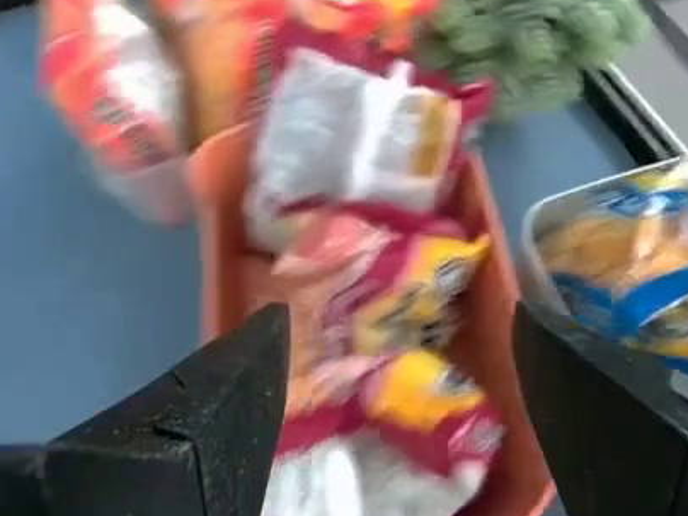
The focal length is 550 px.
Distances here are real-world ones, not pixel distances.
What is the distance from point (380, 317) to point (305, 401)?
6.1 cm

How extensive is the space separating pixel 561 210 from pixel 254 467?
0.22 metres

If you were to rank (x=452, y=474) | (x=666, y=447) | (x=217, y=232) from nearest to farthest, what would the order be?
1. (x=666, y=447)
2. (x=452, y=474)
3. (x=217, y=232)

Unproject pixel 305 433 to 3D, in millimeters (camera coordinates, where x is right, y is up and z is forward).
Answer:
(-14, -64, 205)

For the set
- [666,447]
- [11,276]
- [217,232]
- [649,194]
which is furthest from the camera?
[11,276]

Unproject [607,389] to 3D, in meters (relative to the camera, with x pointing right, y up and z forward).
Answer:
(0.035, -0.017, 0.073)

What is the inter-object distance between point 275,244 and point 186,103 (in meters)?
0.09

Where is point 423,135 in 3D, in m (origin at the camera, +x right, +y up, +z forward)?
(0.036, 0.056, 0.249)

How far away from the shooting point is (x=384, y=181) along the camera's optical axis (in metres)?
0.26

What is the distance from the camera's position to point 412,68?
250 mm

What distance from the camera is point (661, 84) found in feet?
1.52

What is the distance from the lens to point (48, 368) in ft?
1.02

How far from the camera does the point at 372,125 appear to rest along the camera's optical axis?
24.9 cm

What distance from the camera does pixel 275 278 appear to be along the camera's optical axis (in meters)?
0.26

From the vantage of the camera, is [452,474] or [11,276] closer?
[452,474]

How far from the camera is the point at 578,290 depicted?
232mm

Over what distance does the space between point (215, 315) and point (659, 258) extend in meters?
0.20

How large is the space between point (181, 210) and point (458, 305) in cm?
17.8

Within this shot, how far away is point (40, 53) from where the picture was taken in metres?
0.43

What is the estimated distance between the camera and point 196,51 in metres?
0.29

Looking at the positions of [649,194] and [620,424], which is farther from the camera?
[649,194]

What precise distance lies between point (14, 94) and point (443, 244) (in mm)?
345

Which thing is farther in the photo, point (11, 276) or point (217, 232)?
point (11, 276)
